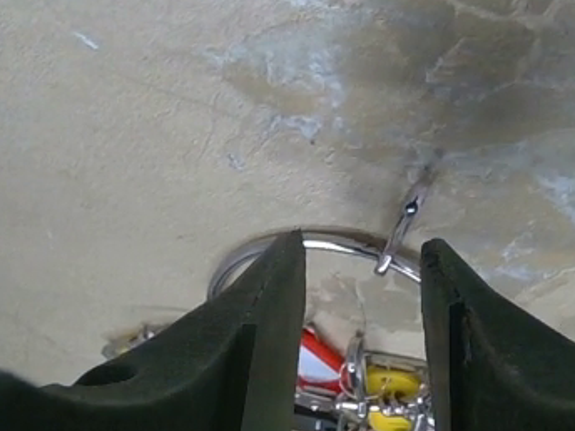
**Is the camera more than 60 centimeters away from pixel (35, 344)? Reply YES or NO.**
NO

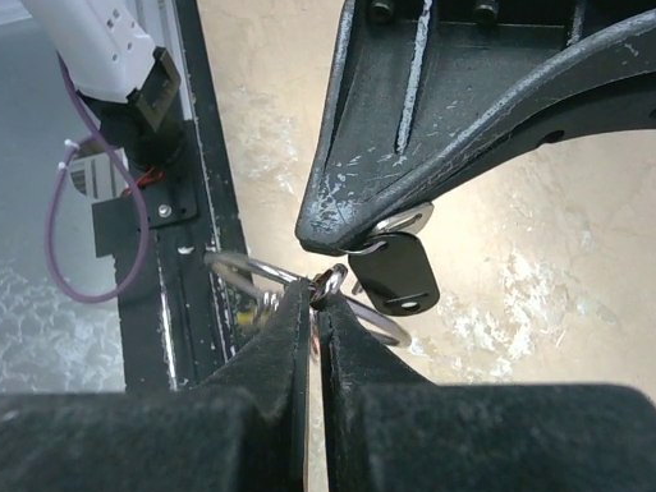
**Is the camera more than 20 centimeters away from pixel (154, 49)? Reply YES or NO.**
YES

